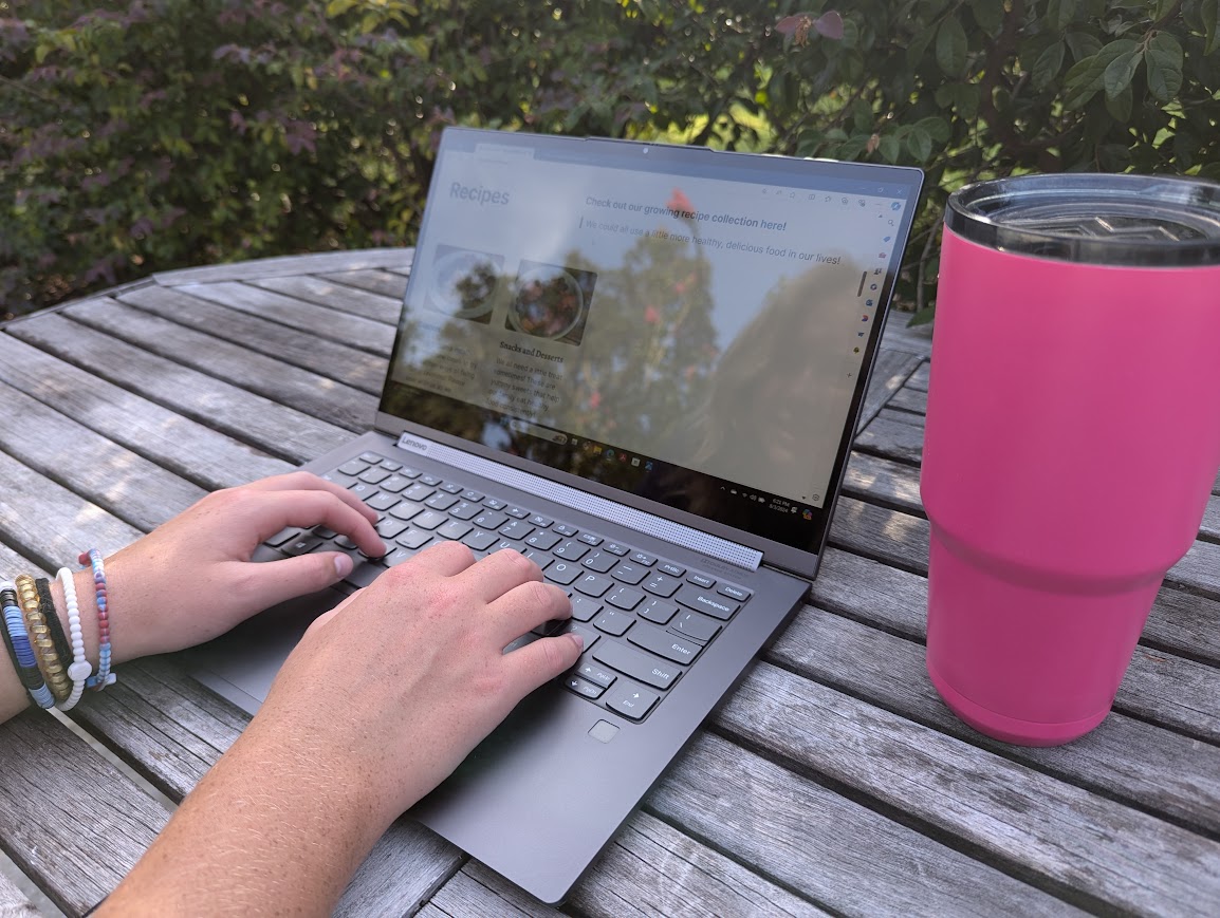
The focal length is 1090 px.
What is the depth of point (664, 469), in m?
0.596
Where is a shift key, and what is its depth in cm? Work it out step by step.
Pixel: (636, 664)
Edge pixels: (594, 650), (676, 678)
Apparent size = √((676 − 594)² + (678 − 650)²) = 87 px
Real size ≈ 3.9 cm
Depth = focal length × real size / apparent size = 1090 × 3.9 / 87 = 48.9 cm
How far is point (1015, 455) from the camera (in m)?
0.400
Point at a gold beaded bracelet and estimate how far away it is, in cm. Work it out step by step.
Pixel: (41, 639)
Edge pixels: (20, 575), (63, 700)
Apparent size = √((63 − 20)² + (700 − 575)²) = 132 px
Real size ≈ 6.0 cm
Depth = focal length × real size / apparent size = 1090 × 6.0 / 132 = 49.5 cm
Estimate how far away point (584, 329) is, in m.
0.634
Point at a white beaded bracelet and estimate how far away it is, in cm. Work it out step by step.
Pixel: (77, 641)
Edge pixels: (65, 567), (74, 706)
Apparent size = √((74 − 65)² + (706 − 567)²) = 139 px
Real size ≈ 6.3 cm
Depth = focal length × real size / apparent size = 1090 × 6.3 / 139 = 49.4 cm
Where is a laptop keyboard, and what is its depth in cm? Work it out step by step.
Pixel: (583, 562)
Edge pixels: (326, 478), (703, 647)
Apparent size = √((703 − 326)² + (647 − 478)²) = 413 px
Real size ≈ 21.0 cm
Depth = focal length × real size / apparent size = 1090 × 21.0 / 413 = 55.4 cm
